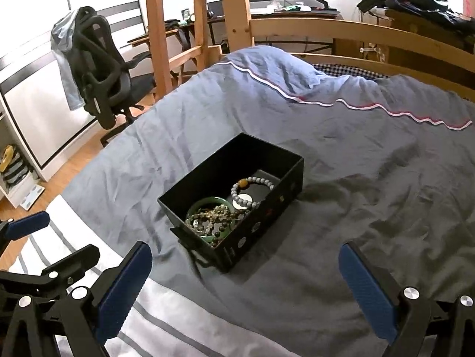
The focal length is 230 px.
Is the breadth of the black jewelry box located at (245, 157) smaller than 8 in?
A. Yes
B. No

A.

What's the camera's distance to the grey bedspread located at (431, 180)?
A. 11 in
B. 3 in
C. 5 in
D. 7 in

A.

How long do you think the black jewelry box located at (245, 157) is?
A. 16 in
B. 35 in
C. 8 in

C.

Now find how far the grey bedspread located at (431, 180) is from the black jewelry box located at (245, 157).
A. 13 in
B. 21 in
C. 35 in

A.

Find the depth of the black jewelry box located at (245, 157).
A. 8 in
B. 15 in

B.

